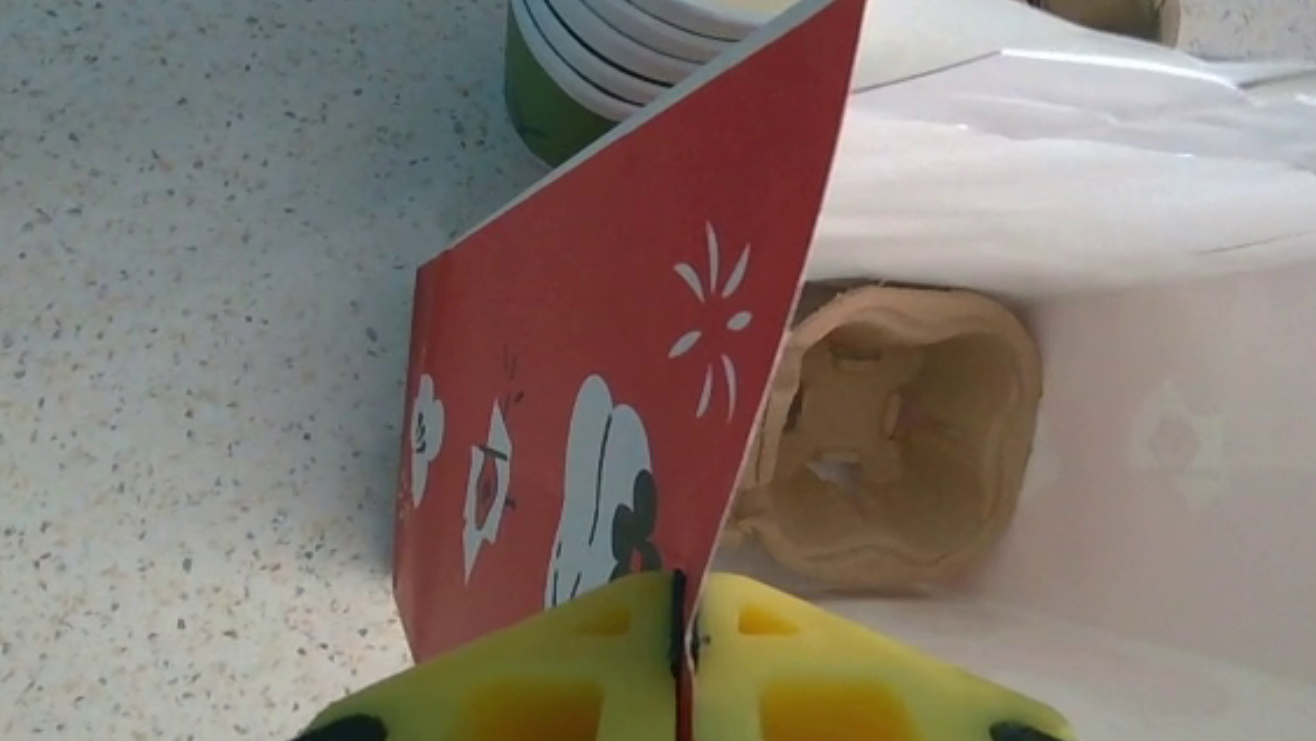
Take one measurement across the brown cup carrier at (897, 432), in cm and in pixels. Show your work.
True size ≈ 10.1 cm
Edges: (848, 590), (942, 291)
Apparent size = sqrt((942 - 848)^2 + (590 - 291)^2) = 313 px
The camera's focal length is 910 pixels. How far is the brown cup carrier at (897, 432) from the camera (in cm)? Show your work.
Distance from the camera = focal length * true size / apparent size = 910 * 10.1 / 313 = 29.4 cm
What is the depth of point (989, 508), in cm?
29.6
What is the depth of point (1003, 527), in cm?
29.9
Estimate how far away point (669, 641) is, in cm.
7.3
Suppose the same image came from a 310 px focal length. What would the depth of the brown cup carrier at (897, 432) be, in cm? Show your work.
Distance from the camera = focal length * true size / apparent size = 310 * 10.1 / 313 = 10.0 cm
